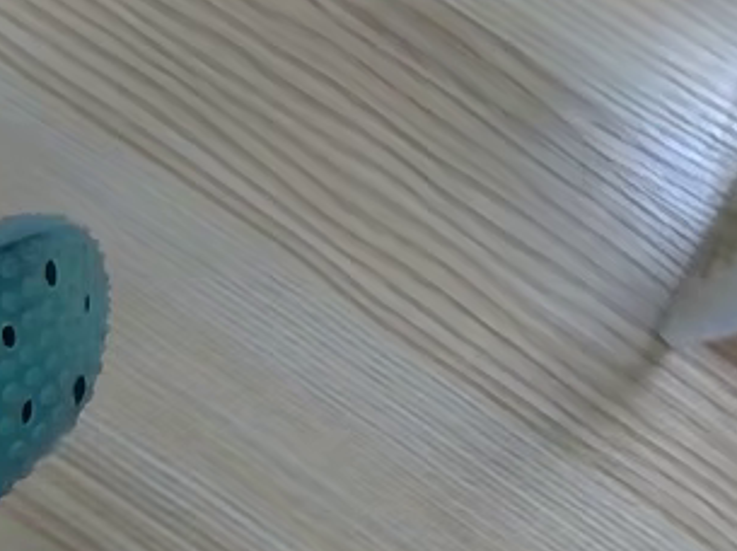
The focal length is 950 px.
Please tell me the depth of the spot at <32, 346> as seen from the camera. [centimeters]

11.4 cm

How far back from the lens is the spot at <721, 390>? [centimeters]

23.1 cm

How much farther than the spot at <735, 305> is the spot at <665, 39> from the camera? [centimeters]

4.1 cm

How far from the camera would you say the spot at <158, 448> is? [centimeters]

24.3 cm

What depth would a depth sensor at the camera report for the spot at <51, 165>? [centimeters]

25.8 cm

